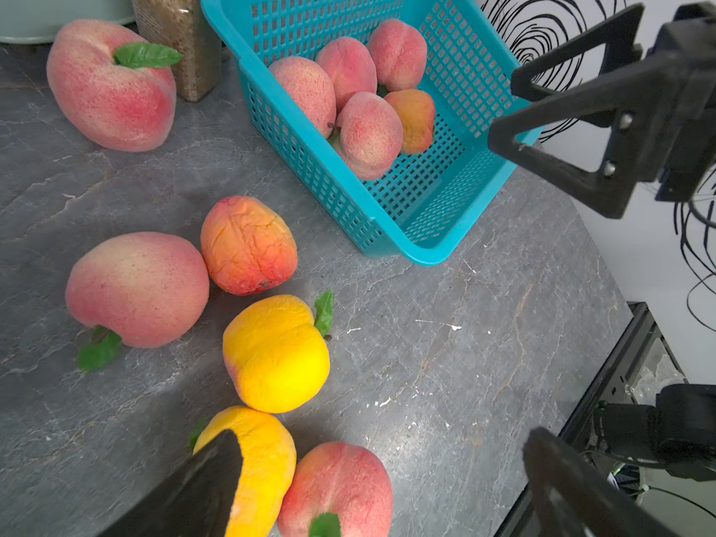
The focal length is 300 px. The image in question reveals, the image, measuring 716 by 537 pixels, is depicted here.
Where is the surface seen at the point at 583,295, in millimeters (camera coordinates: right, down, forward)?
(388, 43, 485)

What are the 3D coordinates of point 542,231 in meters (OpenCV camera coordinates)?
(0.316, -0.060, 0.489)

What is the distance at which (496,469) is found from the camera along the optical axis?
32.4 centimetres

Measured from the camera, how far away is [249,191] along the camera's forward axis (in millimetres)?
306

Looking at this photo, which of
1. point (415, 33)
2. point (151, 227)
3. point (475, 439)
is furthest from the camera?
point (415, 33)

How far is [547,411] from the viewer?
378mm

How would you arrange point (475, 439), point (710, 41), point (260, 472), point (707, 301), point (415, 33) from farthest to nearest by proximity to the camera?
point (707, 301), point (415, 33), point (475, 439), point (260, 472), point (710, 41)

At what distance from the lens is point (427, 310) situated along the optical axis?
34.9 centimetres

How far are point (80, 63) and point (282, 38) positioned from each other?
6.34 inches

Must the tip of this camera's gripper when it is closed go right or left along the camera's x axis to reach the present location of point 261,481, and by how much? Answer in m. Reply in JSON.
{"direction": "left", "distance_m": 0.064}

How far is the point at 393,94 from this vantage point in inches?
14.04

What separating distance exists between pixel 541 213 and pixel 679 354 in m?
0.40

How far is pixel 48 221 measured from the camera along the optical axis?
0.24m

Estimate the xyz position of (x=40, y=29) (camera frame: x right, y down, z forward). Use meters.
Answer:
(-0.237, -0.168, 0.248)

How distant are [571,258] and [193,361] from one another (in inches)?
22.61

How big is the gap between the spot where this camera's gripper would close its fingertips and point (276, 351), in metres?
0.12

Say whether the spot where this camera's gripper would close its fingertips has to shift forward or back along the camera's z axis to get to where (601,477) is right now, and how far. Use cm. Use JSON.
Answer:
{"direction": "back", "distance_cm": 2.8}

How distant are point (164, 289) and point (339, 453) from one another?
15.7 centimetres

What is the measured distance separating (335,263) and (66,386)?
0.21 meters

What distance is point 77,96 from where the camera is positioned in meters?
0.21

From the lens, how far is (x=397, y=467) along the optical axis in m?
0.28

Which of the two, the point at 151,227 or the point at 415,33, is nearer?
the point at 151,227

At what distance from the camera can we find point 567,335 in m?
0.44

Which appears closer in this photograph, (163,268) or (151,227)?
(163,268)

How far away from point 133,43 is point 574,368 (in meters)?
0.60

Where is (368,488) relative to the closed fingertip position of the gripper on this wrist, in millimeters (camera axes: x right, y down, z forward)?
(0, 88, 107)
